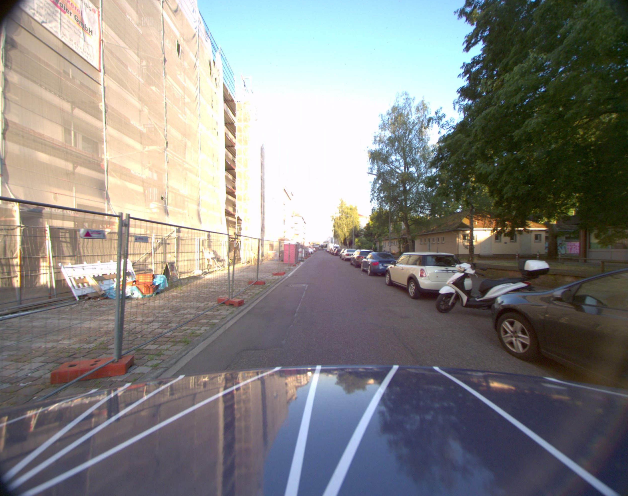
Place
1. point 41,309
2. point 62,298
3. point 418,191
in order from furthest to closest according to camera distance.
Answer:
point 418,191, point 62,298, point 41,309

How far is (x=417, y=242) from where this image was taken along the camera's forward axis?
35118 millimetres

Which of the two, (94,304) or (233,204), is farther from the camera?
(233,204)

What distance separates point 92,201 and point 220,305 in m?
7.41

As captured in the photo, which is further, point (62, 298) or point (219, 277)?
point (219, 277)

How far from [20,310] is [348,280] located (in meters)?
10.3

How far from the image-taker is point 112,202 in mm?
9922

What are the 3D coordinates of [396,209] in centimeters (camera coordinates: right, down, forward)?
(751, -349, 2062)

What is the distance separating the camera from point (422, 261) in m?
6.59

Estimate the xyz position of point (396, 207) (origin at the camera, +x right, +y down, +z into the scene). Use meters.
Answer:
(7.55, -3.72, 20.72)

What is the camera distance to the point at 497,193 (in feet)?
26.4

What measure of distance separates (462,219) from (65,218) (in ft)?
103

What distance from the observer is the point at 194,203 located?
13490 millimetres

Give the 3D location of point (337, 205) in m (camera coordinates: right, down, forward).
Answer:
(7.42, -12.95, 69.50)

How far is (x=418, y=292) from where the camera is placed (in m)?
6.39

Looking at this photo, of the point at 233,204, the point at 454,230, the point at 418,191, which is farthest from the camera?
the point at 454,230

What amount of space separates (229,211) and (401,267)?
1852 centimetres

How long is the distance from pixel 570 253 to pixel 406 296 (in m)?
34.3

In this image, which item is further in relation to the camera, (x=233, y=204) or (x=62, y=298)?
(x=233, y=204)

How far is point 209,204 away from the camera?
1524 cm

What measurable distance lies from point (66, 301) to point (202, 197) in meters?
12.1

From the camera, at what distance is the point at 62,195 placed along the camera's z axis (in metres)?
8.05

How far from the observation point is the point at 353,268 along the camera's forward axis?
17.6 metres
